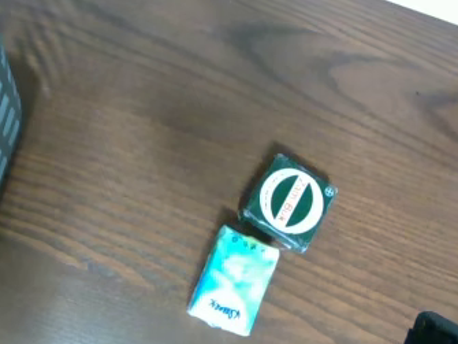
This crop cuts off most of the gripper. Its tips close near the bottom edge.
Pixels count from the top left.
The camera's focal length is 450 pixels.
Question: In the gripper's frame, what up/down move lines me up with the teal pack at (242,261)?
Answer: 0.141 m down

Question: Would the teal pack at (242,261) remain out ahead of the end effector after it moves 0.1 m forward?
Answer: yes

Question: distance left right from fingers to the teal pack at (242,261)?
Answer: 0.043 m right

